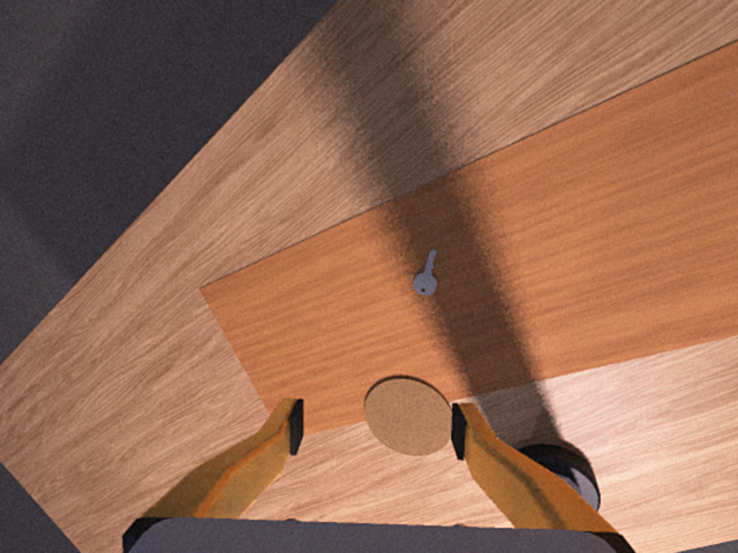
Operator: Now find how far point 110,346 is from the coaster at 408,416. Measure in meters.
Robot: 0.407 m
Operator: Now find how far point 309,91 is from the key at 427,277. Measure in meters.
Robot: 0.198 m
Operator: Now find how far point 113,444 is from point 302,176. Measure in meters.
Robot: 0.520 m
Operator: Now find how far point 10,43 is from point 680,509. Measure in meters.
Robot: 2.128 m
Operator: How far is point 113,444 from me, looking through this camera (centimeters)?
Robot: 61.2 cm
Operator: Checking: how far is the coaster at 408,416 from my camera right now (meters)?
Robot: 0.437 m
